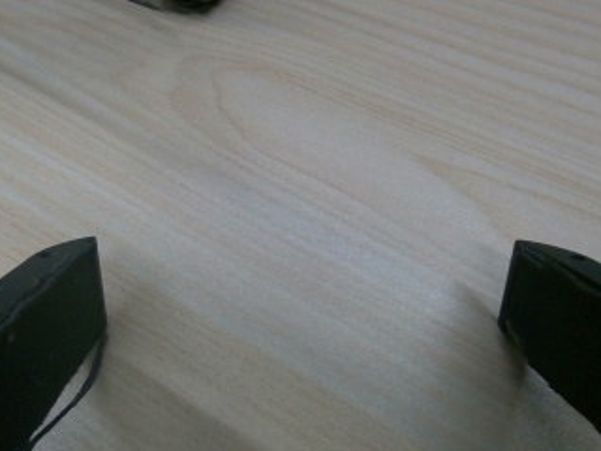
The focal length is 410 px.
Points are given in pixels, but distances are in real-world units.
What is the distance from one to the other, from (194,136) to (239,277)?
0.048 meters

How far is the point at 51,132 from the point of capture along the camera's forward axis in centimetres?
11.8

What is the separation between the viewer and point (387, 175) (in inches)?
4.76

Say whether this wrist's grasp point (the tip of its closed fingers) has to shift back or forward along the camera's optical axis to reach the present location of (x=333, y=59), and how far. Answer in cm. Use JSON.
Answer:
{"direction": "forward", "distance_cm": 2.9}

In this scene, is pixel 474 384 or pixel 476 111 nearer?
pixel 474 384

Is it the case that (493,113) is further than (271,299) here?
Yes

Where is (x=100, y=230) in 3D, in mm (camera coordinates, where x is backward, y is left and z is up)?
(-105, 54, -1)

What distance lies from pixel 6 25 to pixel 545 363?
0.622 feet

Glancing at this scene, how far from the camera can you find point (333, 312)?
0.101m

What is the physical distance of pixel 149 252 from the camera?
0.104m

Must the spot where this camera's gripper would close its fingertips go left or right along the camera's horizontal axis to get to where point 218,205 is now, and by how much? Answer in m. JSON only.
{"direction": "left", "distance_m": 0.021}

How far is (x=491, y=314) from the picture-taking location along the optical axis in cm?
10.4

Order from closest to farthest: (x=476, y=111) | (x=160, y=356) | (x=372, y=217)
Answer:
1. (x=160, y=356)
2. (x=372, y=217)
3. (x=476, y=111)

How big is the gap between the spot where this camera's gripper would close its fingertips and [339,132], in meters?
0.040

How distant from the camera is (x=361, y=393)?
0.093 meters

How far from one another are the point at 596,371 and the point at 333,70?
0.358 ft

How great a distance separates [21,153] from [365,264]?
10.5cm

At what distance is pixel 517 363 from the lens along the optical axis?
3.90 inches

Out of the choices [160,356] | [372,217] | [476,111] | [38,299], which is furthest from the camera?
[476,111]

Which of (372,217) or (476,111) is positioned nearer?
(372,217)

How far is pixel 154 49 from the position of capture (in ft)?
0.451

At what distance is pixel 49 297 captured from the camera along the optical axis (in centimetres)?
6.1

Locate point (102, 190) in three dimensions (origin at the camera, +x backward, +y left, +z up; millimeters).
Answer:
(-111, 56, 10)

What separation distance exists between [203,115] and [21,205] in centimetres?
5.9

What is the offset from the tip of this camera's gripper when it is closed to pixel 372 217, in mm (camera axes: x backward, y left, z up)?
(-1, -21, 9)

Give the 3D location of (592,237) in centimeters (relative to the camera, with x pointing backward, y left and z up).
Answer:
(-11.7, -7.8, -0.3)

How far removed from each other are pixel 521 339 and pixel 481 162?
0.056m
